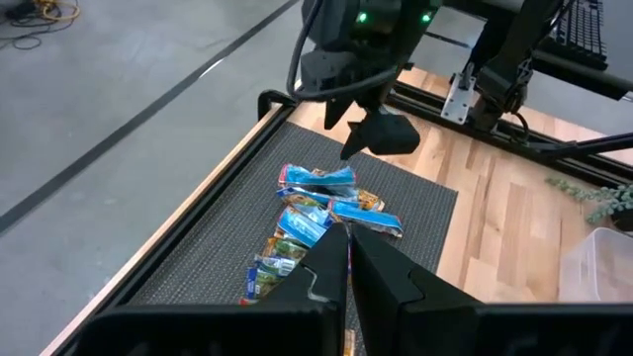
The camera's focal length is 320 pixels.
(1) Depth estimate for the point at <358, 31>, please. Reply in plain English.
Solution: About 271 mm from the camera.
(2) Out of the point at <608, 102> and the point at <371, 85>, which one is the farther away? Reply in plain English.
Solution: Farther: the point at <608, 102>
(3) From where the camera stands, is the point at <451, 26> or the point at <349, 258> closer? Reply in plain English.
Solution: Closer: the point at <349, 258>
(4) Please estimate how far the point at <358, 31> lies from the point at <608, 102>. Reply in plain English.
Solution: Somewhere around 2749 mm.
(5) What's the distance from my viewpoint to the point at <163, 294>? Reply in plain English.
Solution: The camera is 424 mm from the point at <163, 294>.
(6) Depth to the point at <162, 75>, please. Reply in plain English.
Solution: The point at <162, 75> sits about 1994 mm away.
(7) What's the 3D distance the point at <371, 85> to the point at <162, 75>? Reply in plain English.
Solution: Somewhere around 2032 mm.
